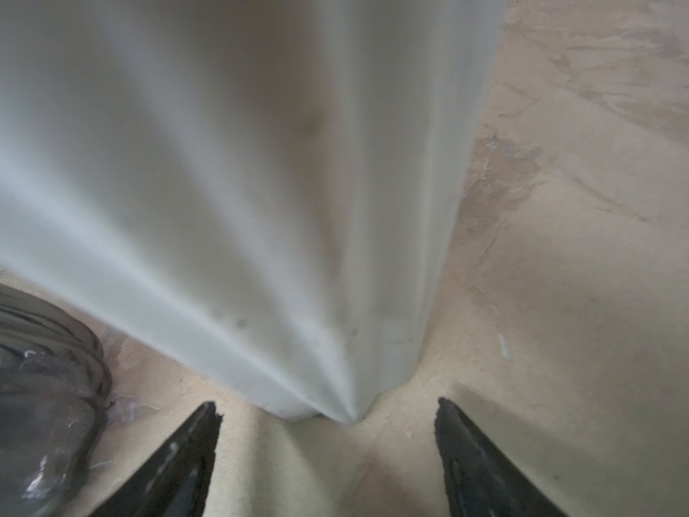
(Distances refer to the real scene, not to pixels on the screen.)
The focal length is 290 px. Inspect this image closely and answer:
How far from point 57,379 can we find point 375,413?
4.62 inches

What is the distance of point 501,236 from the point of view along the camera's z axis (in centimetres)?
14.2

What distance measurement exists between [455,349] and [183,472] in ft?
0.32

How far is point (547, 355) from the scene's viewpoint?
0.11 meters

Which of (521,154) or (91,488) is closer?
(91,488)

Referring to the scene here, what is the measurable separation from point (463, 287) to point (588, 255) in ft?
0.18

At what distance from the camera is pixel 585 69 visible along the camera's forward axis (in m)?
0.20

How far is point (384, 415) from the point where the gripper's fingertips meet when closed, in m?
0.03

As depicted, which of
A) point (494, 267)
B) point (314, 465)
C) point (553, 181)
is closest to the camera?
point (314, 465)

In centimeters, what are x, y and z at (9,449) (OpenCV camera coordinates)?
(-10.9, 5.8, 8.8)

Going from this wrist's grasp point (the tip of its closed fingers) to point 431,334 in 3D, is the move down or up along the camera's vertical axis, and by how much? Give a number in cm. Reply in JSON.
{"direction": "up", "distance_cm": 2.0}

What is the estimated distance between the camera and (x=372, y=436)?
4.14 inches

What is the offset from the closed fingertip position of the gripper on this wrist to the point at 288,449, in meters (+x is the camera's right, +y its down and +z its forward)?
(-0.014, 0.016, 0.011)

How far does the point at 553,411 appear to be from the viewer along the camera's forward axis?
10.4 cm

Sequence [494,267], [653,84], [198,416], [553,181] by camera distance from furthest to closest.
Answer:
1. [653,84]
2. [553,181]
3. [494,267]
4. [198,416]

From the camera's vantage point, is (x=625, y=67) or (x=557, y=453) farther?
(x=625, y=67)

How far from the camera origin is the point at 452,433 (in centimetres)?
8.5

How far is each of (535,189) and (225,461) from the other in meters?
0.18

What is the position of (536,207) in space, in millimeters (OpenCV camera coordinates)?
(93, -24, 148)

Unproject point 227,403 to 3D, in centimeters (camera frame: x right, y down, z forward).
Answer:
(-4.8, 5.5, 11.7)

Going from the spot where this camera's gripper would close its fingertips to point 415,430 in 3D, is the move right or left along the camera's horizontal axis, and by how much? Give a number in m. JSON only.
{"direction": "right", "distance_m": 0.032}

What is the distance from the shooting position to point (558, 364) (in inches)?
4.37

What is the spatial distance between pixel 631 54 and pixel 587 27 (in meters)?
0.04

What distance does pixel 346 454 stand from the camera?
103mm

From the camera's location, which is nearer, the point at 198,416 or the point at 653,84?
the point at 198,416

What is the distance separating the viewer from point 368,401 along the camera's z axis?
105 millimetres

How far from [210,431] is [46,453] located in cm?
6.6
